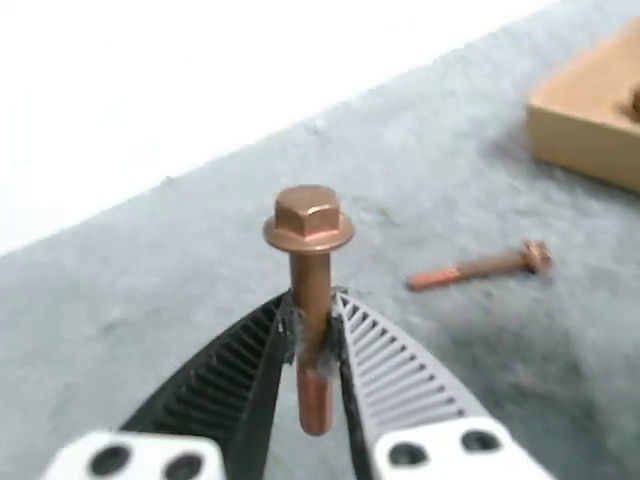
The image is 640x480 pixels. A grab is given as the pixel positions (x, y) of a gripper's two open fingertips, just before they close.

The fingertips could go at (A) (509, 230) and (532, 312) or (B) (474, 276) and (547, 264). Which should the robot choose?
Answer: A

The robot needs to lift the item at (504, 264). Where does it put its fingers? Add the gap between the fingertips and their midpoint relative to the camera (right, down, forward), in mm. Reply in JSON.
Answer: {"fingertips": [[471, 253], [478, 296]], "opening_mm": 32, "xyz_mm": [86, 19, 250]}

